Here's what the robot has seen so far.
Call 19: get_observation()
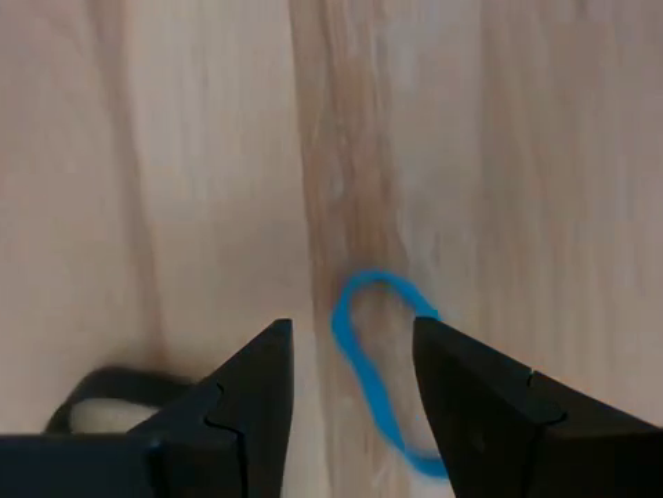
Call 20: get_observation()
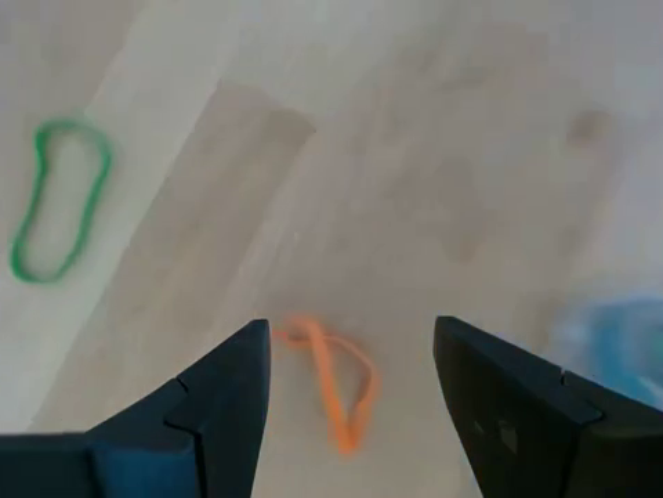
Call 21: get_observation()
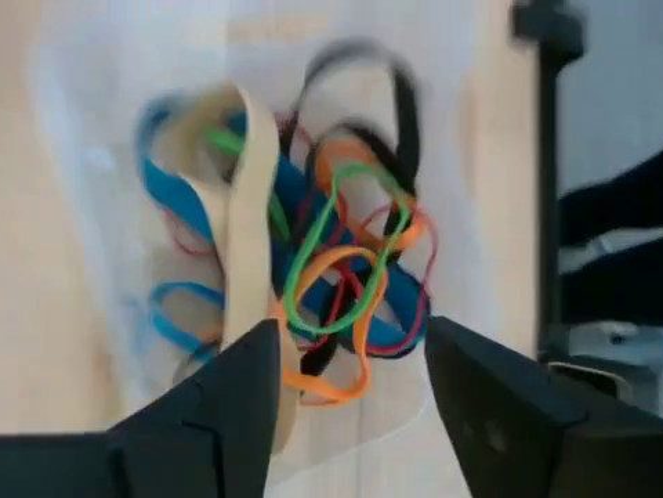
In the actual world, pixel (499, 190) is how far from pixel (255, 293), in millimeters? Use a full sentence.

Measured in 3D, the distance from pixel (499, 190) to pixel (255, 293) is 159 mm.

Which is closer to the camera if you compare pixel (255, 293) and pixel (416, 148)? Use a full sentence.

Pixel (255, 293) and pixel (416, 148) differ in depth, and the closer of them is pixel (255, 293).

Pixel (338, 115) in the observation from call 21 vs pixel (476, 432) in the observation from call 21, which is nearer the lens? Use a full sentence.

From the camera's viewpoint, the closer of pixel (338, 115) in the observation from call 21 and pixel (476, 432) in the observation from call 21 is pixel (476, 432) in the observation from call 21.

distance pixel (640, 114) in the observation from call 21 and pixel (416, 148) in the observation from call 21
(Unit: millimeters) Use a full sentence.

The distance separating pixel (640, 114) in the observation from call 21 and pixel (416, 148) in the observation from call 21 is roughly 1713 mm.

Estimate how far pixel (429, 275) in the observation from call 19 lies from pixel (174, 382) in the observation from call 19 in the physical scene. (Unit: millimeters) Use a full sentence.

The distance separating pixel (174, 382) in the observation from call 19 and pixel (429, 275) in the observation from call 19 is roughly 80 mm.

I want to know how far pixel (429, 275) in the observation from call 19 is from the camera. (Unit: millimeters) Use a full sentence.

The camera is separated from pixel (429, 275) in the observation from call 19 by 131 mm.

